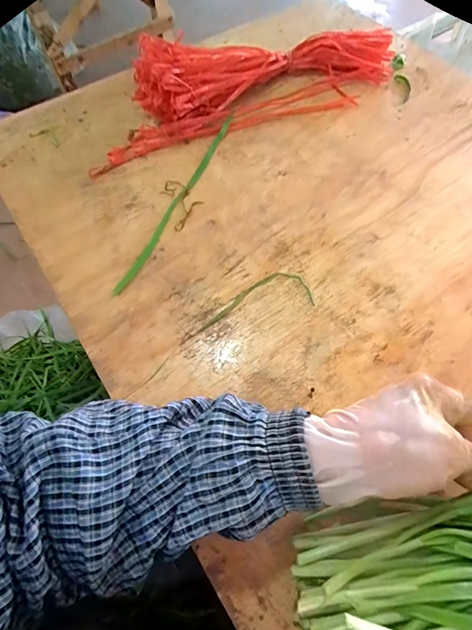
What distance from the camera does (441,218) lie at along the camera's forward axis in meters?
0.371

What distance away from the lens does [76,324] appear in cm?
33.1

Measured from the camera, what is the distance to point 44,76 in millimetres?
1197

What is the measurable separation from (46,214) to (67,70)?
93.3 cm

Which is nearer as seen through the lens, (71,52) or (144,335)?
(144,335)

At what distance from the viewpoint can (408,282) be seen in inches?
13.27

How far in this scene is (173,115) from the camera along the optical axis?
1.393 ft

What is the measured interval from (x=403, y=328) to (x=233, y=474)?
8.49 inches

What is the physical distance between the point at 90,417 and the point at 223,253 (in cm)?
20.3

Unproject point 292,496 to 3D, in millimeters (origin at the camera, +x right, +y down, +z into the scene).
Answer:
(29, 94, 183)

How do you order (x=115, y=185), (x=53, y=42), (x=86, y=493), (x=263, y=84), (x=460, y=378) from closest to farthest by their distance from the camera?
(x=86, y=493) < (x=460, y=378) < (x=115, y=185) < (x=263, y=84) < (x=53, y=42)

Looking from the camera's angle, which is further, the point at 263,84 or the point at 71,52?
the point at 71,52

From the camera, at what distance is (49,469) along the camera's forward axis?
193 millimetres

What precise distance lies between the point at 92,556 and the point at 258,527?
8.9 centimetres

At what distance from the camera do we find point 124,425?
0.709ft

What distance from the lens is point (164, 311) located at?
13.09 inches

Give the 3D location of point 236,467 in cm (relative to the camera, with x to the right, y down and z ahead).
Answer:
(0.0, 7.8, 17.9)

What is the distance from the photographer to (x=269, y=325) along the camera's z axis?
1.061ft

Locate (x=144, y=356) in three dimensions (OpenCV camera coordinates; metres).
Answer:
(-0.081, 0.037, 0.314)

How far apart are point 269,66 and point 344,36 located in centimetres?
11.7

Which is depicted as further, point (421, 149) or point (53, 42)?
point (53, 42)

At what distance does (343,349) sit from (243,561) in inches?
7.03

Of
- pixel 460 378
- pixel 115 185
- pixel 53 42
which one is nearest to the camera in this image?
pixel 460 378
